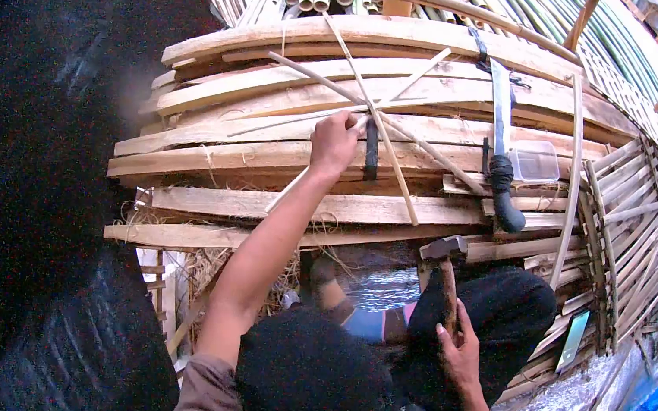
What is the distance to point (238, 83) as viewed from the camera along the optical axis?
486 mm

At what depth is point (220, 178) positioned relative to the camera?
50.6 cm

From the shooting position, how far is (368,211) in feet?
1.551

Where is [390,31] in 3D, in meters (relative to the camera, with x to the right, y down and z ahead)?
(0.124, -0.378, 0.471)

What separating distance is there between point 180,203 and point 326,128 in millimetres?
362

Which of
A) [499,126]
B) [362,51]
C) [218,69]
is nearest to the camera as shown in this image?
[499,126]

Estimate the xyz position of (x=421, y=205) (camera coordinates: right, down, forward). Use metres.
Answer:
(0.168, -0.001, 0.464)

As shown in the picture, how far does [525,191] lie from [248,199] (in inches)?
21.00

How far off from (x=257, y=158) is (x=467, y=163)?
393 millimetres

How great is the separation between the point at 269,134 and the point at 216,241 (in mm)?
241

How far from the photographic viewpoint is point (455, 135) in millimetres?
443

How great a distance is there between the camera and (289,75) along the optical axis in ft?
1.562

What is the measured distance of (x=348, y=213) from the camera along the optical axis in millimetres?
474

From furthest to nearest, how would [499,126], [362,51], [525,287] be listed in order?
1. [362,51]
2. [499,126]
3. [525,287]

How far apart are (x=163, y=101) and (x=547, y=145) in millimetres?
834

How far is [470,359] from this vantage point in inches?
12.80

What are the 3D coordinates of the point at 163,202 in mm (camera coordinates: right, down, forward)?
(-379, -11, 521)

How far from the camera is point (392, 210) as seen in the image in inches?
18.47

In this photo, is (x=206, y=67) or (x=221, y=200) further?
(x=206, y=67)

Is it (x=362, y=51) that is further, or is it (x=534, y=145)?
(x=362, y=51)

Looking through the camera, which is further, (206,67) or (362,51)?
(206,67)

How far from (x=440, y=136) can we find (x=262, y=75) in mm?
371

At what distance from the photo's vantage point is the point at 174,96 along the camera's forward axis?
0.497 m
